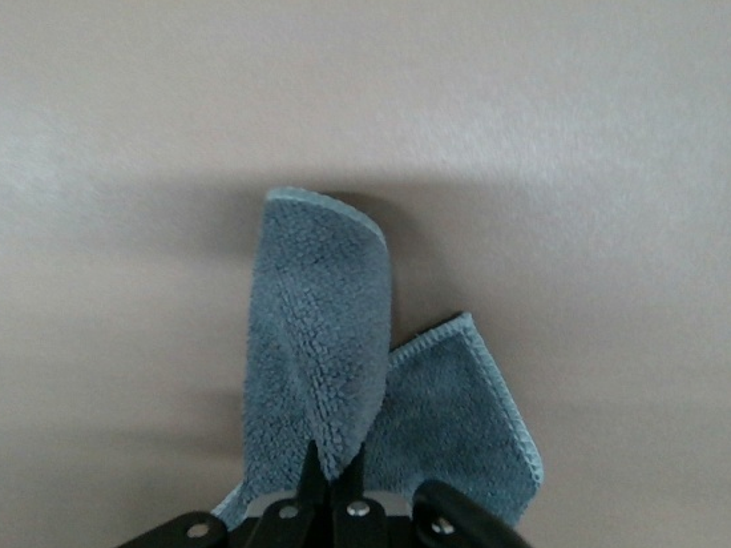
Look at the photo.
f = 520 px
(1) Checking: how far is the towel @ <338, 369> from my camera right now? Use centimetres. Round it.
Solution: The towel @ <338, 369> sits about 14 centimetres away.
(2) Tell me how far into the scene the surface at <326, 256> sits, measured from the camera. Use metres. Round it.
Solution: Its depth is about 0.16 metres.
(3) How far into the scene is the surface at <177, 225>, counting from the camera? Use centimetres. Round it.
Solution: Close to 20 centimetres.
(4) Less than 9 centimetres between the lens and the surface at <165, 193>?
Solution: No.
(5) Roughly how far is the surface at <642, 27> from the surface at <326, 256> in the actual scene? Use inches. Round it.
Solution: It comes to 5 inches.
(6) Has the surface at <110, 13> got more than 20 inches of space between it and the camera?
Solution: No.
